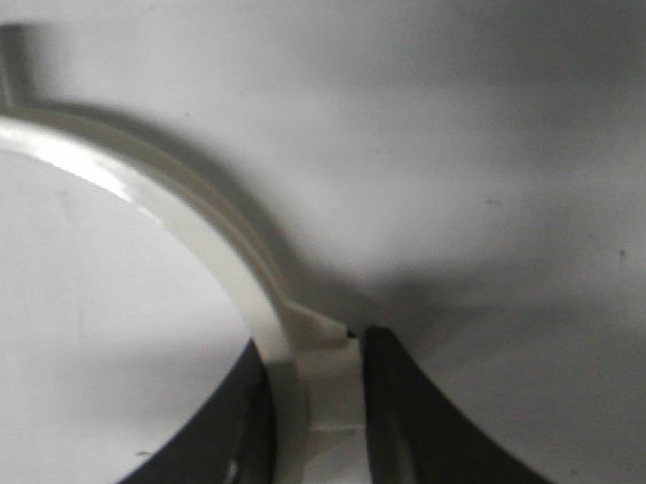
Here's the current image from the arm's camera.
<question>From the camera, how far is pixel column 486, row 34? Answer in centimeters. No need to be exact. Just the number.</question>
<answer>11</answer>
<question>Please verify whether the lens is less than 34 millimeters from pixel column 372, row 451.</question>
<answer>Nope</answer>
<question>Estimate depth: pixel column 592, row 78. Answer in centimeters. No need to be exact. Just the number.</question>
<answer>12</answer>
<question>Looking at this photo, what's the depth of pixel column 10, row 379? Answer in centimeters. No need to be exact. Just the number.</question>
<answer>14</answer>
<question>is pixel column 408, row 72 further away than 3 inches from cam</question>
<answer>Yep</answer>
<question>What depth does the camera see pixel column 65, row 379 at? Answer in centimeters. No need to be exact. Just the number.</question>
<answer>14</answer>
